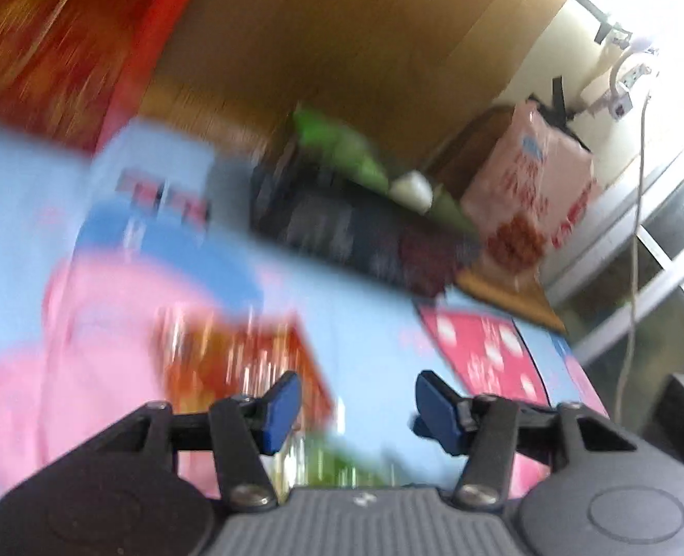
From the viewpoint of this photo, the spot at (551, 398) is 39.4 cm away.
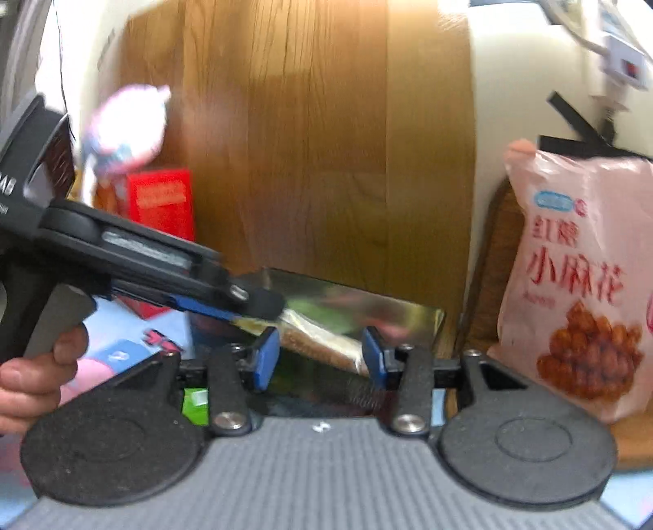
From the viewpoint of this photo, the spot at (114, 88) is 46.5 cm away.
